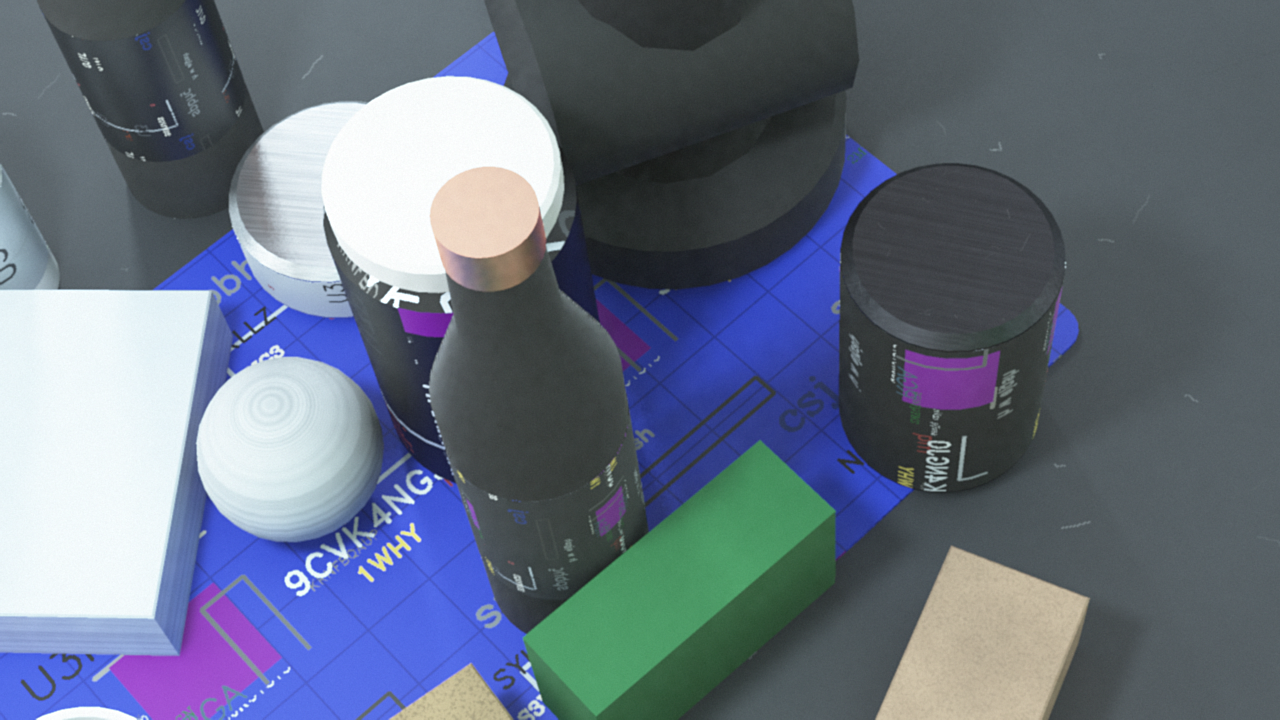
Seen from the camera, which is farther off, the ball near (x=290, y=449) or the spot at (x=478, y=358)? Tell me briefly.
The ball near (x=290, y=449), I'd say.
Give me the range from the camera to the can near (x=946, y=324). Tell me briefly.
69.2 cm or so.
Report the point-to-point distance between the spot at (x=478, y=358) and the bottle near (x=528, y=403). Tell me briefly.
~2.1 cm
What depth does the camera see the block near (x=689, y=598) at? Answer in a sentence.
The camera is 70.7 cm from the block near (x=689, y=598).
